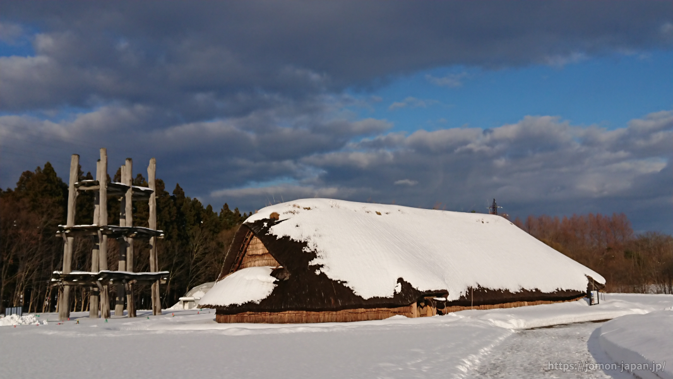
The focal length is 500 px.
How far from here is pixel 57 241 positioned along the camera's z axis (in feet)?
134

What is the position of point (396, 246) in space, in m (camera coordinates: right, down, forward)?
(2.85, 2.67, 23.53)

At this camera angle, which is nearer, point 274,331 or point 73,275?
point 274,331

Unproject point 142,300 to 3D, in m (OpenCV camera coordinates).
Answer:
(-18.30, 10.45, 46.97)

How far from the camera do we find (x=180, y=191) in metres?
55.1

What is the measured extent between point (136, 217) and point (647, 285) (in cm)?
5764

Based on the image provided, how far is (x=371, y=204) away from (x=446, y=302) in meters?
8.54

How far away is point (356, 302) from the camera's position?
1958cm

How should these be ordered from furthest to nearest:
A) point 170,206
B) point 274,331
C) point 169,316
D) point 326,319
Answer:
point 170,206 > point 169,316 > point 326,319 > point 274,331

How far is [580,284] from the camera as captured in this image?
29.5m

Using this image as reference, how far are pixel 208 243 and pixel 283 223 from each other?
1294 inches

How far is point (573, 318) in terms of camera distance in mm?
23203

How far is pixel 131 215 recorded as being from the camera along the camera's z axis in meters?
27.0

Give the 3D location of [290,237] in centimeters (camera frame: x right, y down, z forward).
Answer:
(-206, 212, 2211)

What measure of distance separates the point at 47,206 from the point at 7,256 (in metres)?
5.64

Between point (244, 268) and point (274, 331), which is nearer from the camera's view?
point (274, 331)

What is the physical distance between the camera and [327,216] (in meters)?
24.4

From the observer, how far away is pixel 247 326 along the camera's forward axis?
18750mm

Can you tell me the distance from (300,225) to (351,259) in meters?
3.07

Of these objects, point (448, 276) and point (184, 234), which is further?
point (184, 234)

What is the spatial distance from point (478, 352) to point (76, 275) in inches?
802

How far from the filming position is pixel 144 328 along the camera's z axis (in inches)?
808

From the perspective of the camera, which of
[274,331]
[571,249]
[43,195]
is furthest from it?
[571,249]
